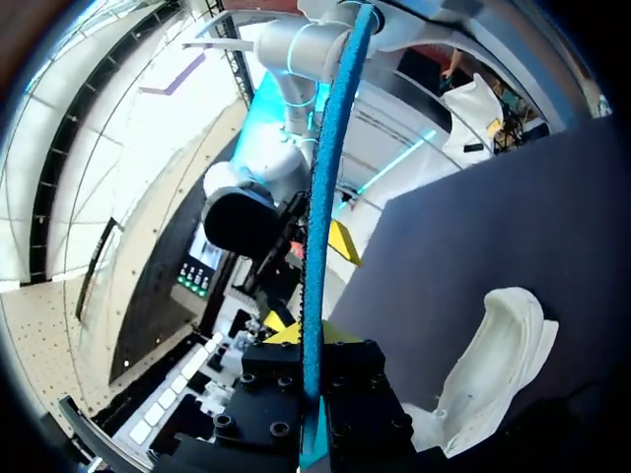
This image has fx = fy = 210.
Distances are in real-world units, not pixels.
range the spot at pixel (404, 90) to the spot at pixel (141, 169): 5.74 meters
sensor-to-spot at pixel (160, 144) distance: 3.80 meters
depth margin the spot at pixel (196, 92) over the spot at pixel (404, 90): 2.23 meters
camera range to the spot at pixel (141, 169): 3.74 meters
the spot at pixel (180, 351) depth value: 5.24 meters
